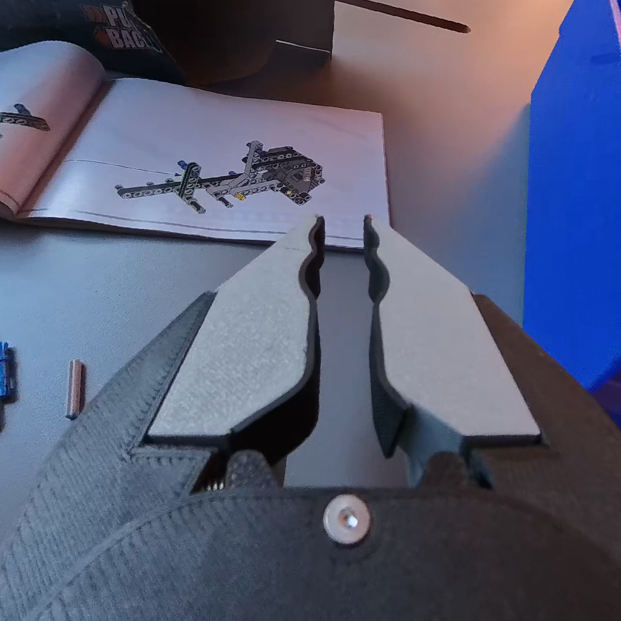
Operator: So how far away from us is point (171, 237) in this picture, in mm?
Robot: Approximately 208 mm
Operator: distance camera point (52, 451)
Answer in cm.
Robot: Approximately 16.2 cm
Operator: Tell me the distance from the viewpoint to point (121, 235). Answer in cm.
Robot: Approximately 20.8 cm
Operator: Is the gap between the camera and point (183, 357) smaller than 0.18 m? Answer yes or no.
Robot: Yes
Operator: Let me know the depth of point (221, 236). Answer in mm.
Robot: Approximately 208 mm
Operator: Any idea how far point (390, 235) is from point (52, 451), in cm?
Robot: Approximately 14.8 cm
